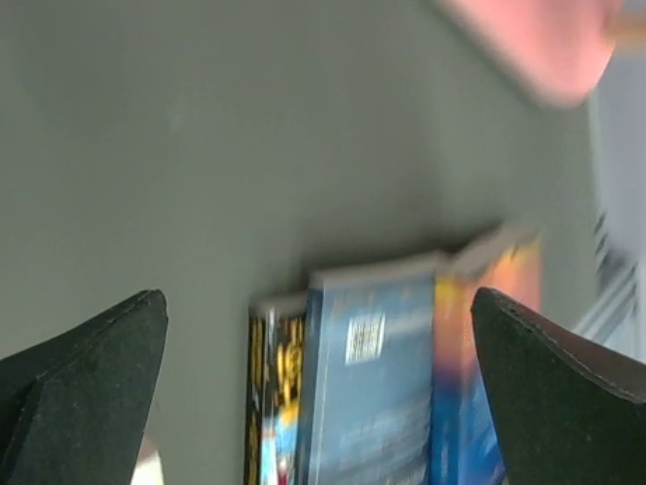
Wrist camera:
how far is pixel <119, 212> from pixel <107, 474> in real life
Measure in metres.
0.178 metres
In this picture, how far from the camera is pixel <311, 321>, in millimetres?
331 millimetres
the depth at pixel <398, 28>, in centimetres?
37.0 centimetres
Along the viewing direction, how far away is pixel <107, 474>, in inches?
4.3 inches
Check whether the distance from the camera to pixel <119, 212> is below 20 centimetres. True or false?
false
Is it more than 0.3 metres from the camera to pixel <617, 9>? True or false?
true
